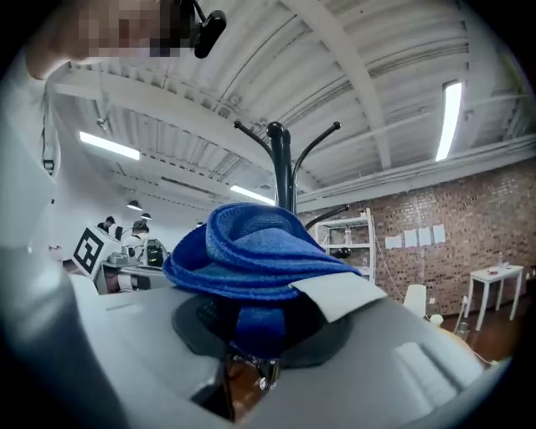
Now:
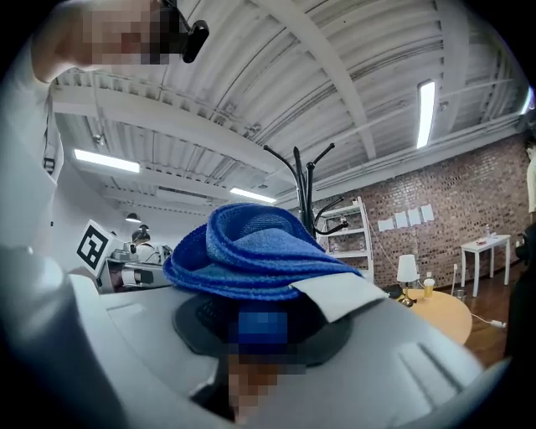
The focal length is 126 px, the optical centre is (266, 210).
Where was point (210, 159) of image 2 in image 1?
[214, 153]
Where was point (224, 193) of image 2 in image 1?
[227, 191]
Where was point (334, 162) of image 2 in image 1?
[345, 169]
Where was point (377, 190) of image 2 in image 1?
[388, 203]
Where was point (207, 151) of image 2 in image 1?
[210, 144]
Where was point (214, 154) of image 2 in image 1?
[218, 148]
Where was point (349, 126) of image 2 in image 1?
[364, 129]
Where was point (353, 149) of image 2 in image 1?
[366, 156]
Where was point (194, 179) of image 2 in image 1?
[197, 173]
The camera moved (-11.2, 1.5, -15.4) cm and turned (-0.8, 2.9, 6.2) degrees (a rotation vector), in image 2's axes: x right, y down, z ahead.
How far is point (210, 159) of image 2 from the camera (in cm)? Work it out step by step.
Match in image 1: (214, 153)
Lens distortion: too large to triangulate
Depth by eye ≈ 220.8 cm
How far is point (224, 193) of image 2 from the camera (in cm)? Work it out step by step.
Match in image 1: (227, 191)
Lens distortion: small
Corrected for the turn = (227, 191) rotated by (0.8, -2.9, -6.2) degrees = (218, 194)
Disparity in x = 218 - 224 = -6 px, too small to triangulate
Depth by eye ≈ 340.4 cm
